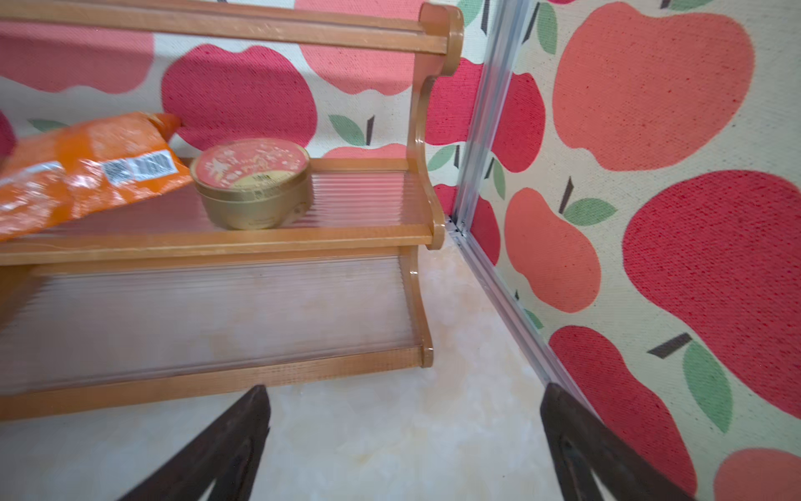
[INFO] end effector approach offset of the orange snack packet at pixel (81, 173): 15.6 cm
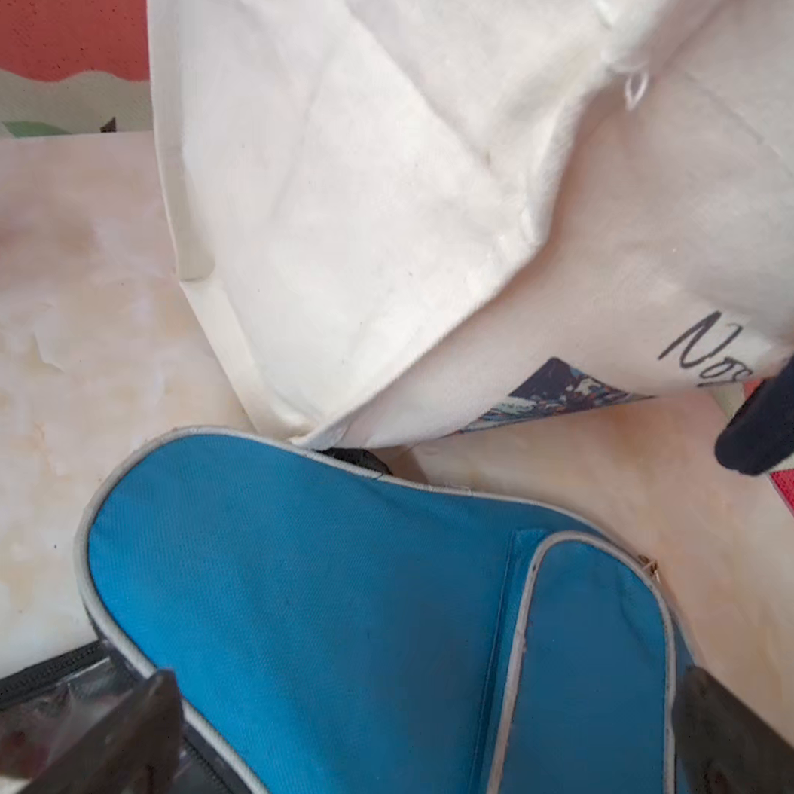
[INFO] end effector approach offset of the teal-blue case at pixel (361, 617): 7.7 cm
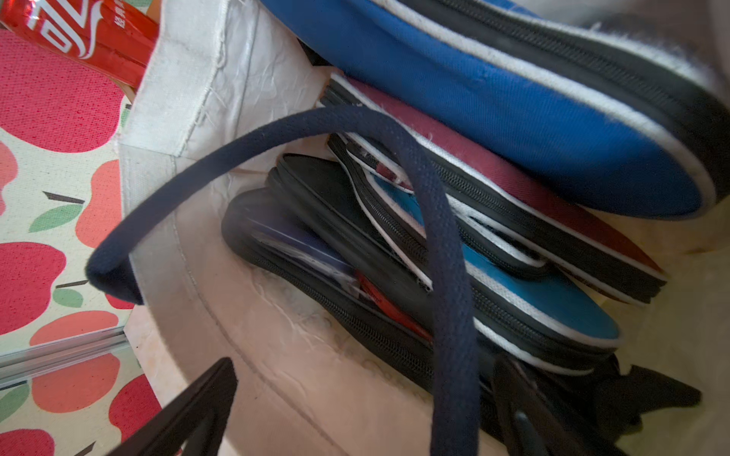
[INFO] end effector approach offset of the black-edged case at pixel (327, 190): 10.6 cm
